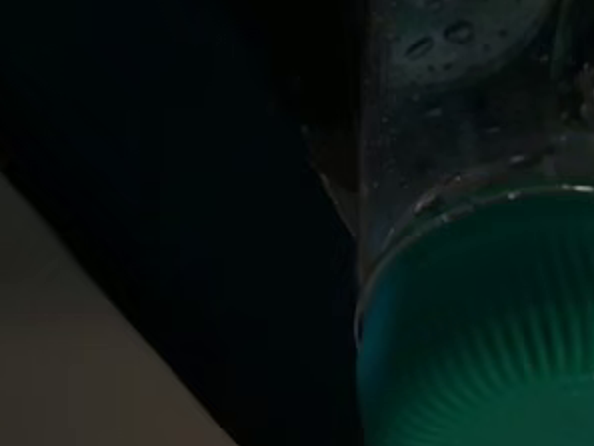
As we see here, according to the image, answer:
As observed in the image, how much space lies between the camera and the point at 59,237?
74.2 cm

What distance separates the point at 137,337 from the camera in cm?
77.0

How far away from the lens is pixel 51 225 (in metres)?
0.73

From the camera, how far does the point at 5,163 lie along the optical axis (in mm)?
721
